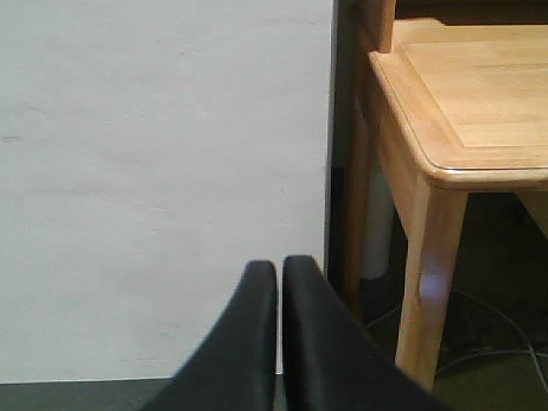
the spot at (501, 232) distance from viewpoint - 64.6 in
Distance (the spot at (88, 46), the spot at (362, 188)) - 22.9 in
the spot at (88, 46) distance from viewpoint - 29.5 in
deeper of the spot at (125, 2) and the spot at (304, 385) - The spot at (125, 2)
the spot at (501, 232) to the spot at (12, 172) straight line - 50.4 in
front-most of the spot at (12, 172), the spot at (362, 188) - The spot at (12, 172)
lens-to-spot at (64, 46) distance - 29.4 in
